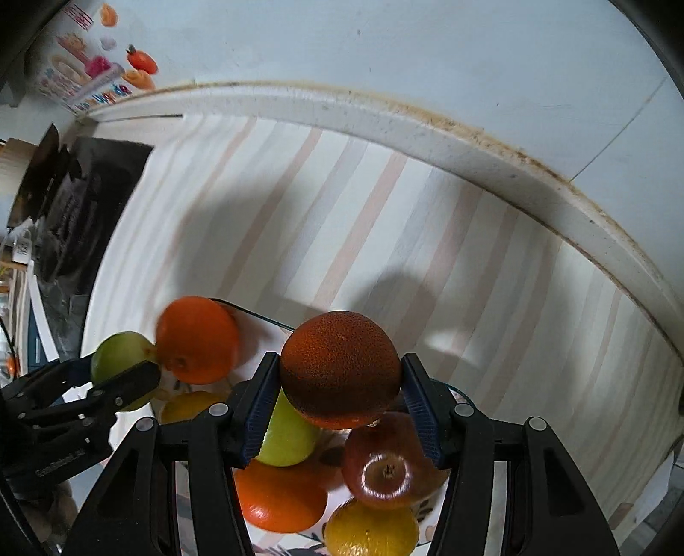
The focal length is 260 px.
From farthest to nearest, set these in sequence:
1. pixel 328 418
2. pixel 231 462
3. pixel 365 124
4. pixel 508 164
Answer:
pixel 365 124, pixel 508 164, pixel 328 418, pixel 231 462

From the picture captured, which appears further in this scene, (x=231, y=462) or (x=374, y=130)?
(x=374, y=130)

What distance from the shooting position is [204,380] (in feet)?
0.488

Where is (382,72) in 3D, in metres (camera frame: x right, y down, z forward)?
(0.027, -0.141, 0.126)

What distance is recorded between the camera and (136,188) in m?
0.250

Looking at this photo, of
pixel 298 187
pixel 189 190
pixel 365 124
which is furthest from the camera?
pixel 189 190

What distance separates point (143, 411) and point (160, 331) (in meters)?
0.159

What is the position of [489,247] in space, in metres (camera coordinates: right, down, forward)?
(0.109, -0.032, 0.170)

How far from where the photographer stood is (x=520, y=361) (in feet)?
0.510

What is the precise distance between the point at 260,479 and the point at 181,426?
0.088 metres

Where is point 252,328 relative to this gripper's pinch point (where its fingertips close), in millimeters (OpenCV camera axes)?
(-60, -12, 40)

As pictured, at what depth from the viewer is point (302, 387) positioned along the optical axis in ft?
0.316

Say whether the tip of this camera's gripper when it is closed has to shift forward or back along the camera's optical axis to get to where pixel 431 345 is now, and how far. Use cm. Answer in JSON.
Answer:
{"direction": "forward", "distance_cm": 4.1}

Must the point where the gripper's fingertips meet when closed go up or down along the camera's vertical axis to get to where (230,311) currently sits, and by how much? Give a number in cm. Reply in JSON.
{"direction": "up", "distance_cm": 2.2}

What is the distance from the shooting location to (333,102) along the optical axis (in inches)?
6.46

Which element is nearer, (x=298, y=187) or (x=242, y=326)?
(x=242, y=326)

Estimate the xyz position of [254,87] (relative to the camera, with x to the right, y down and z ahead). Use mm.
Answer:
(-79, -187, 181)

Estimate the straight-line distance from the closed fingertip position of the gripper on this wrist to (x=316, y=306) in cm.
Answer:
6.6

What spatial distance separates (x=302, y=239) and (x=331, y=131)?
0.104 metres

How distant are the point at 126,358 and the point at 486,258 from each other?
25.6 centimetres

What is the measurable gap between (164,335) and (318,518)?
0.148 metres

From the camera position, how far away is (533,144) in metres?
0.115

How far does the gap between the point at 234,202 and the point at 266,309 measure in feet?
0.335

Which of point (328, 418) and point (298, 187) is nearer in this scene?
point (328, 418)

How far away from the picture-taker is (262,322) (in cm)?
16.5

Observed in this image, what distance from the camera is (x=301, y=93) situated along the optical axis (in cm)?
17.0

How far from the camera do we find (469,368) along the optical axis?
6.40 inches
